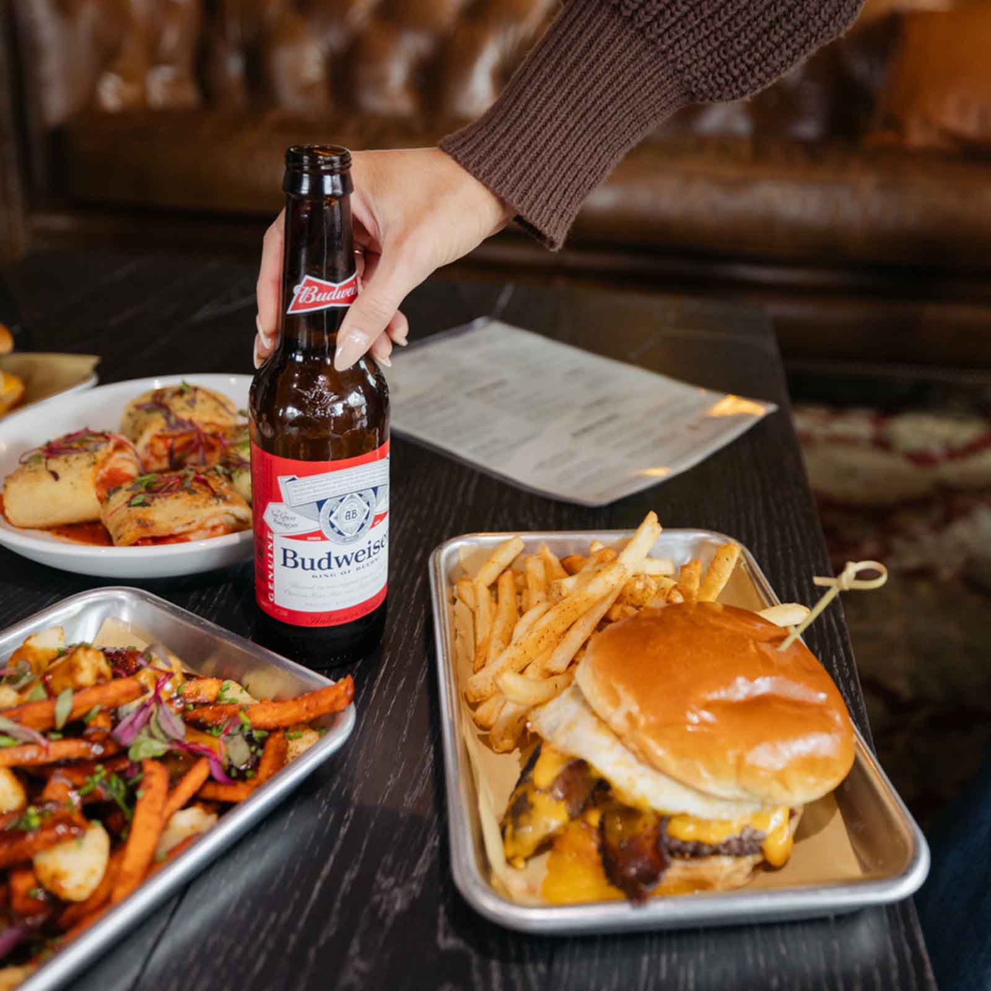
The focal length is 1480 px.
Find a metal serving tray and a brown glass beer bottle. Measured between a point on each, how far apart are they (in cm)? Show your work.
Metal serving tray: pixel (855, 799), depth ~ 57.3 cm
Brown glass beer bottle: pixel (320, 438), depth ~ 61.3 cm
Difference across the image ~ 25.5 cm
Depth difference = 61.3 - 57.3 = 4.0 cm
Total distance = sqrt(difference across the image**2 + depth difference**2) = sqrt(25.5**2 + 4.0**2) = 25.8 cm
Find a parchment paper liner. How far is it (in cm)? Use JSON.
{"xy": [505, 771], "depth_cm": 59.2}
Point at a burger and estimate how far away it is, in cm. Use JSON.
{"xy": [677, 757], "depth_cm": 53.4}
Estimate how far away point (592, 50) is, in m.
0.749
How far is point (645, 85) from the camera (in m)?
0.758
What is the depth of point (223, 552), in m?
0.679
